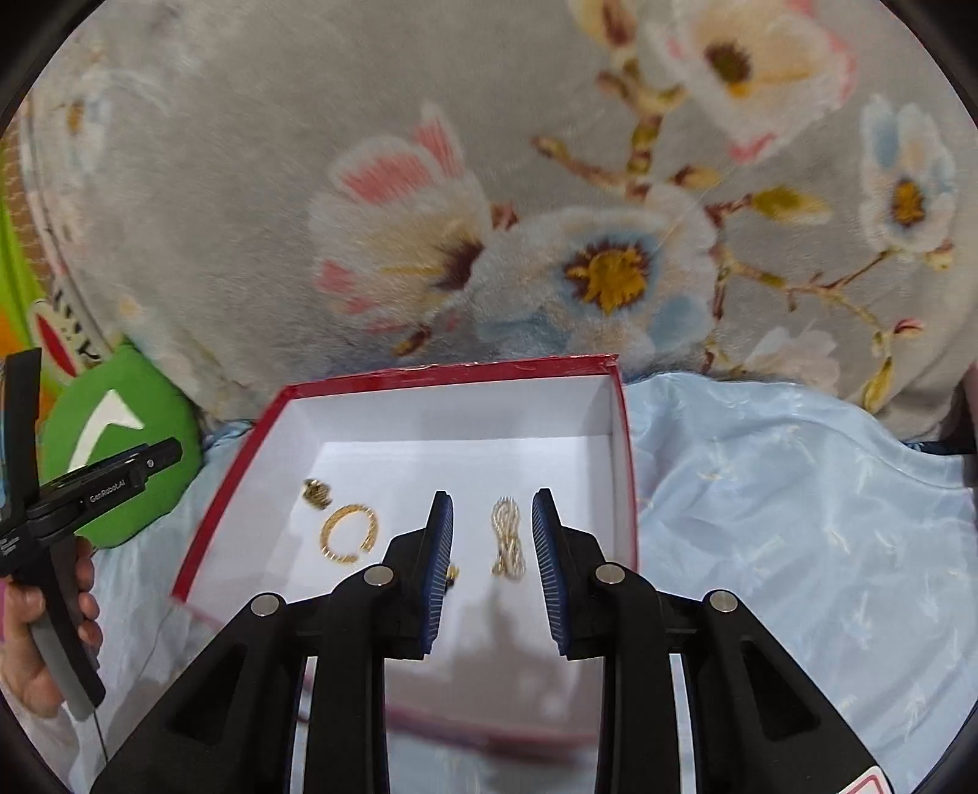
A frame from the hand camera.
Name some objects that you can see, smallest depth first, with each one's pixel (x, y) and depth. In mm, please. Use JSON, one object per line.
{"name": "gold ring", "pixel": [316, 493], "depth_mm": 344}
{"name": "white box", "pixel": [386, 441], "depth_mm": 383}

